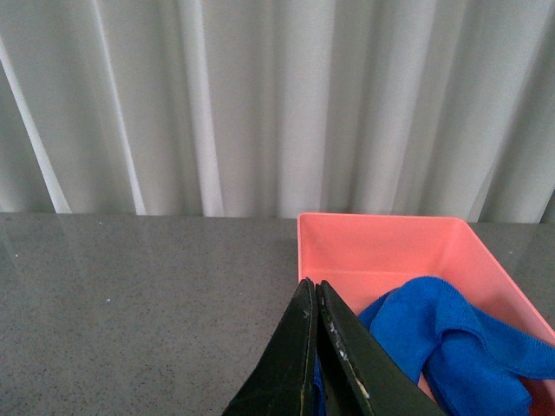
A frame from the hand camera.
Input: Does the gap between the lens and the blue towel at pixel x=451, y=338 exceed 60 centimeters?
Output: no
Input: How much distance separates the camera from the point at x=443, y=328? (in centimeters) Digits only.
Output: 32.7
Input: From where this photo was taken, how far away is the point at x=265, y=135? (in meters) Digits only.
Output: 0.625
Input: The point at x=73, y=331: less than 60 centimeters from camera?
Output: yes
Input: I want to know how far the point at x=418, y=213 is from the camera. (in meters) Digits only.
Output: 0.711
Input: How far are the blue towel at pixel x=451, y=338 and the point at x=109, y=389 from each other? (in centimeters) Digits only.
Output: 36.0
